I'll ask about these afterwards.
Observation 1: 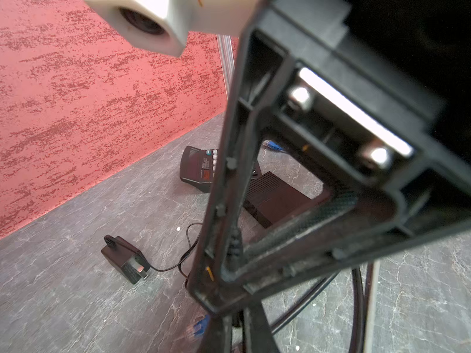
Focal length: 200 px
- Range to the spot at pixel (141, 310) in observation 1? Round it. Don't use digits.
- Nine inches.
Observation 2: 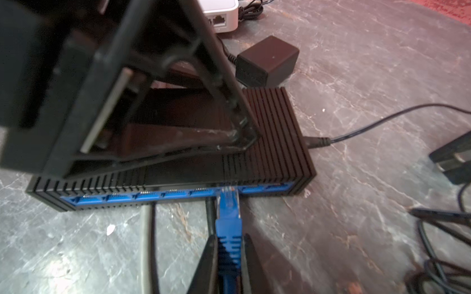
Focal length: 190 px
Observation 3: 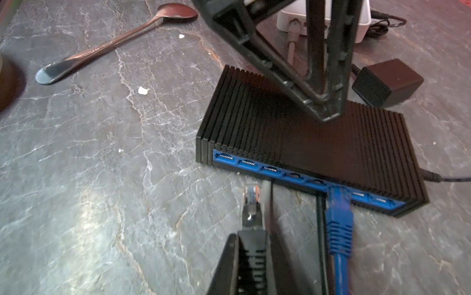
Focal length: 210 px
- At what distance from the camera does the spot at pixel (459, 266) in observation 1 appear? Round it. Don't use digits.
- Eight inches.
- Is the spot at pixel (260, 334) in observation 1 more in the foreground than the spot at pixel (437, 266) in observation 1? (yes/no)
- Yes.
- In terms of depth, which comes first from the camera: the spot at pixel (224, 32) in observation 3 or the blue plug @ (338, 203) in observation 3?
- The spot at pixel (224, 32) in observation 3.
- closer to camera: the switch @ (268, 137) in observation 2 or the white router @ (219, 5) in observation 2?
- The switch.
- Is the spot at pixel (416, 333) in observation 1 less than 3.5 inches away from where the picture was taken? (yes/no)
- No.
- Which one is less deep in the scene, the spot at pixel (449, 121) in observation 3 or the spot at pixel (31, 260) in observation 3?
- The spot at pixel (31, 260) in observation 3.
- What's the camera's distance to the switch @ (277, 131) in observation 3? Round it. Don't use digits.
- Five inches.
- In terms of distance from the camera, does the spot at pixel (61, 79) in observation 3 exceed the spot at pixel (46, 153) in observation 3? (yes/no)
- Yes.
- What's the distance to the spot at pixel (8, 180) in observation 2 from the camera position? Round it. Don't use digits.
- Four inches.
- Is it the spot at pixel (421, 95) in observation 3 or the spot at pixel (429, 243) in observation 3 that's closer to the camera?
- The spot at pixel (429, 243) in observation 3.
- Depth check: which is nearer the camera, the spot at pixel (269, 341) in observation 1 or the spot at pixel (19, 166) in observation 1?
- The spot at pixel (269, 341) in observation 1.
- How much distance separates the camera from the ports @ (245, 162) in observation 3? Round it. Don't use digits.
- Five inches.
